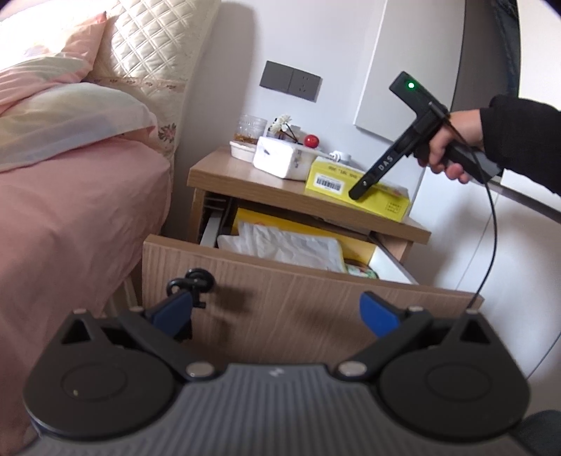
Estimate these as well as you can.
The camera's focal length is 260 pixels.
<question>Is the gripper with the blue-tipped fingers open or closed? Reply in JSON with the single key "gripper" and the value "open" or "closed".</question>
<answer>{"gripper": "open"}</answer>
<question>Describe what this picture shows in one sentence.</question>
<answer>Beside a bed with pink bedding, a wooden nightstand has its drawer pulled out, while a hand at the right points a black corded handheld device at a yellow box on top.</answer>
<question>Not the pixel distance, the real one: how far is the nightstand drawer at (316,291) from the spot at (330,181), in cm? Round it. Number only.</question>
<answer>24</answer>
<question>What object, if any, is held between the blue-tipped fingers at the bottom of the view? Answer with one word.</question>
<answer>Nothing</answer>
